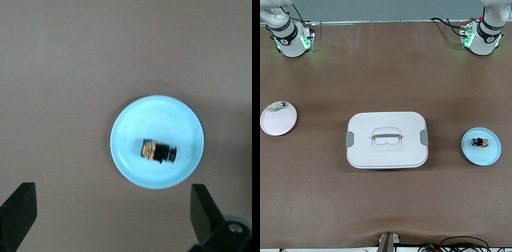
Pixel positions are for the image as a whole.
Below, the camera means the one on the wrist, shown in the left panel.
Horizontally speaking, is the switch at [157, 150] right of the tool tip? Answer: yes
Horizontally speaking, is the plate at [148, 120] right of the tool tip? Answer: yes
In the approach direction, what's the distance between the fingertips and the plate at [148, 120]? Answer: Estimated 36.9 centimeters.
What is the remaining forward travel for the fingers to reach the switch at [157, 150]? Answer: 34.0 centimeters forward.
